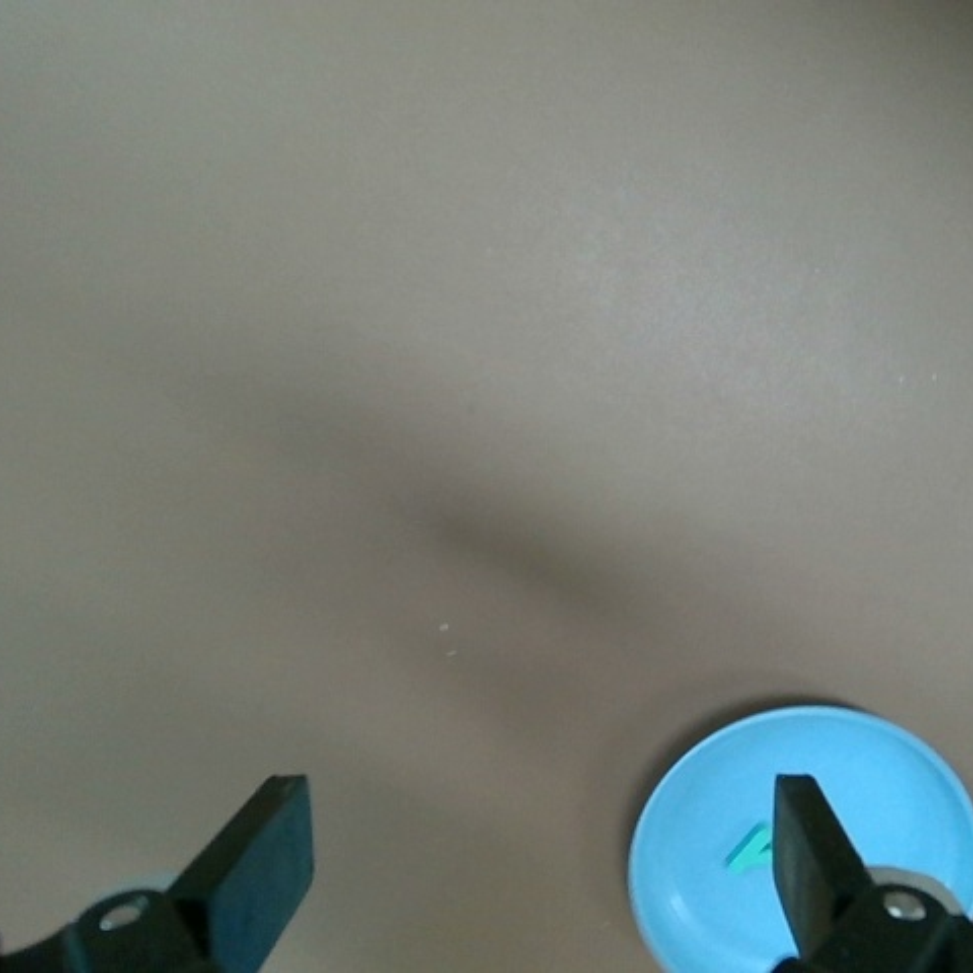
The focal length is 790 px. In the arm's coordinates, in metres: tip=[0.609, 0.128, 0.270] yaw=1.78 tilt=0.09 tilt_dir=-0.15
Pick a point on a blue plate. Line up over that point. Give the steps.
Blue plate: pixel (702, 892)
Spot straight below the gripper: (591, 521)
Gap right in the image ≈ 0.062 m
Gap up in the image ≈ -0.222 m
Image right, in the arm's axes = (cos(yaw), sin(yaw)) = (cos(1.78), sin(1.78)) = (-0.208, 0.978)
Image up, in the arm's axes = (-sin(yaw), cos(yaw)) = (-0.978, -0.208)
Move = gap right · image right + gap up · image up = 0.062 · (-0.208, 0.978) + (-0.222) · (-0.978, -0.208) = (0.204, 0.107) m
Goal = tip + move = (0.609, 0.128) + (0.204, 0.107) = (0.813, 0.235) m
Distance to move = √(0.204² + 0.107²) = 0.230 m
Lined up before the move (within 0.02 m)? 0.230 ≥ 0.02, so no
